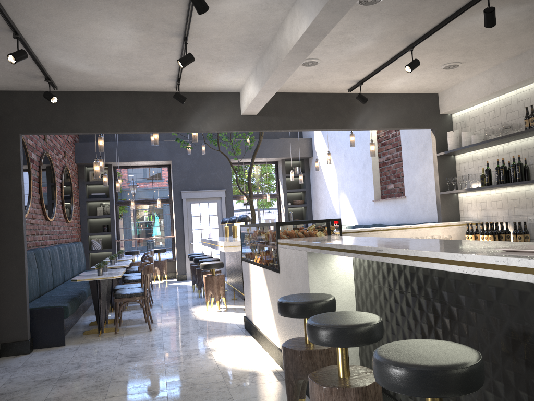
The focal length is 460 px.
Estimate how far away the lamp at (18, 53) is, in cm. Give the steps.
Endpoints: (13, 36), (26, 59)
Physical span ≈ 21.2 cm
Span in pixels = √((26 - 13)² + (59 - 36)²) = 26 px
Depth = focal length × physical span / span in pixels = 460 × 21.2 / 26 = 375.1 cm
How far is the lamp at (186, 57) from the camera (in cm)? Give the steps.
Endpoints: (184, 42), (193, 61)
Physical span ≈ 19.0 cm
Span in pixels = √((193 - 184)² + (61 - 42)²) = 21 px
Depth = focal length × physical span / span in pixels = 460 × 19.0 / 21 = 416.2 cm
